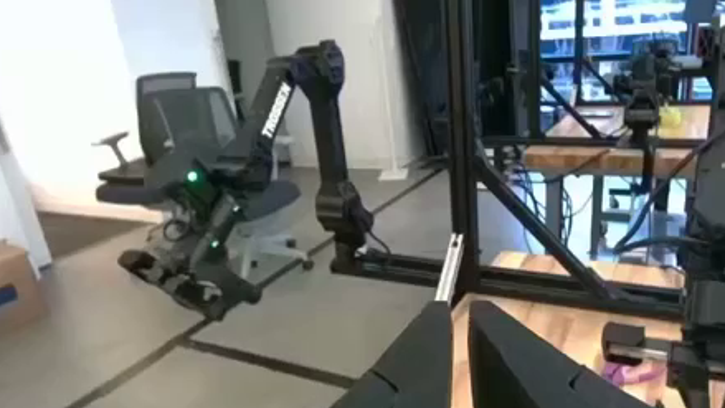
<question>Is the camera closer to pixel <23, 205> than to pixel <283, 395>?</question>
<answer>no</answer>
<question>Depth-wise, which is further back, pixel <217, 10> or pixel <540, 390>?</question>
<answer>Pixel <217, 10> is more distant.</answer>
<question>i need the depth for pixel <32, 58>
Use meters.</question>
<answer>Estimated at 3.72 m.</answer>
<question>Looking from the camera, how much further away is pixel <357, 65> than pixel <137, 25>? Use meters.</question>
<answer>Roughly 1.04 m.</answer>
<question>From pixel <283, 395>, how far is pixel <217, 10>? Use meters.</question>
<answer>Close to 3.60 m.</answer>
